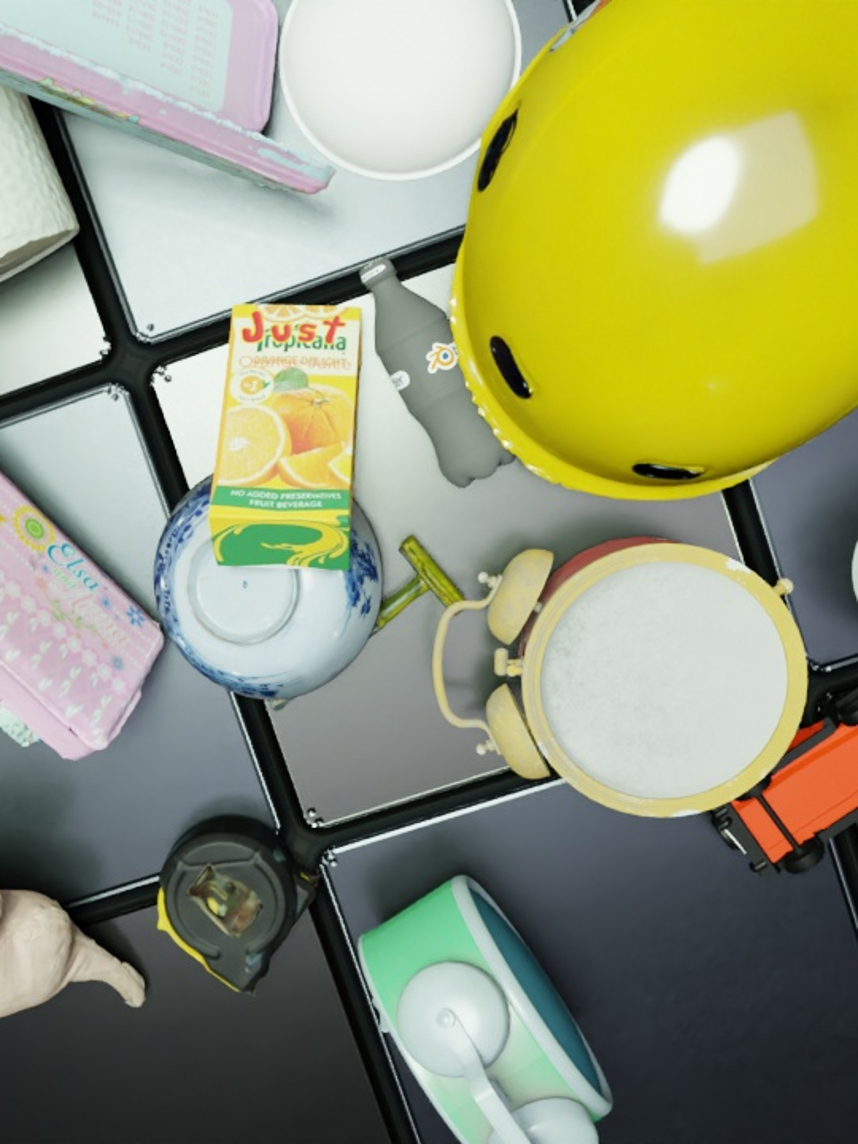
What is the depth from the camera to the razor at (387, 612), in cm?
69.4
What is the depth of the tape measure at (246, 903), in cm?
70.5
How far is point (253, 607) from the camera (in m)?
0.647
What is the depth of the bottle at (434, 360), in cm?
66.7
